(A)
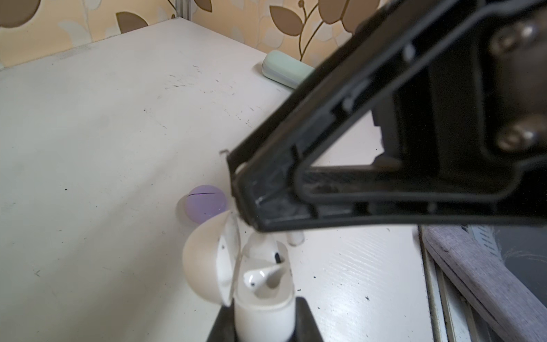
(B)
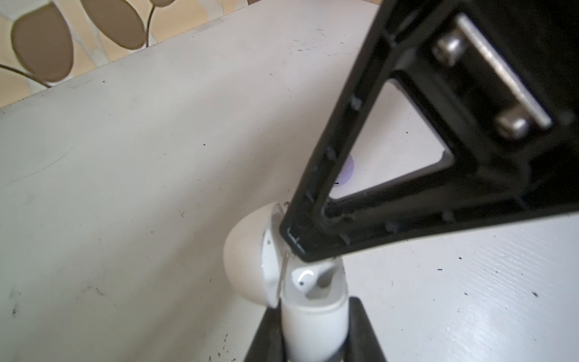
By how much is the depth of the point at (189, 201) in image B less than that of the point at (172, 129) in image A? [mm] 93 mm
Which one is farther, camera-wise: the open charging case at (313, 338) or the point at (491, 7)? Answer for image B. the open charging case at (313, 338)
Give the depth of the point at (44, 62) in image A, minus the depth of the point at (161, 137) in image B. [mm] 68 mm
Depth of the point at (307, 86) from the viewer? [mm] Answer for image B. around 401 mm
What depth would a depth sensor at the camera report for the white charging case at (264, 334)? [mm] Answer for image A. around 68 mm
